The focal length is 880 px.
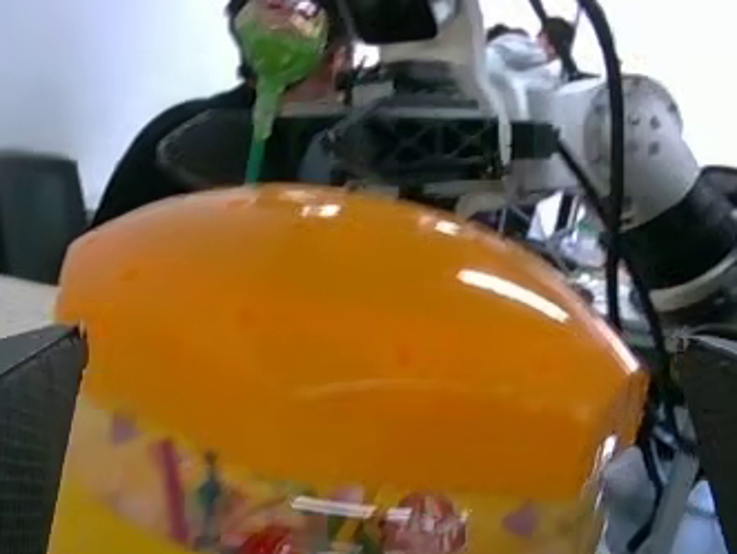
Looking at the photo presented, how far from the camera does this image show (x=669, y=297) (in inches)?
16.61

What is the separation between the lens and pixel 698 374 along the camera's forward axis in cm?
10.0

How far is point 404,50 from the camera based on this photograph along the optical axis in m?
0.320

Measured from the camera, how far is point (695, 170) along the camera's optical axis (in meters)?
0.413

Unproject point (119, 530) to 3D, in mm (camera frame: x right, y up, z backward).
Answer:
(-45, -46, -156)

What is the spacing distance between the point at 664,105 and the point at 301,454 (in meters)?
0.307

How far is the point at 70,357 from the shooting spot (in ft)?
0.311

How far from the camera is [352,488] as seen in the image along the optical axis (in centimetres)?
14.6

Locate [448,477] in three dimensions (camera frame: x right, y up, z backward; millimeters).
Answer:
(13, -34, -146)

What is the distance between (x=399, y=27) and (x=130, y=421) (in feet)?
0.657

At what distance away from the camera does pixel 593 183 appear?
382 mm

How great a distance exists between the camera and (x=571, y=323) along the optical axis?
0.160 meters

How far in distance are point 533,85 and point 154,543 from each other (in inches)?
10.95

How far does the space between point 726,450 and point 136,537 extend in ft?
0.342

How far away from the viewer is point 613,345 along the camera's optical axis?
16.5 centimetres

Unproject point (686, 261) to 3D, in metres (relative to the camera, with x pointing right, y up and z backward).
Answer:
(0.148, 0.007, -0.416)
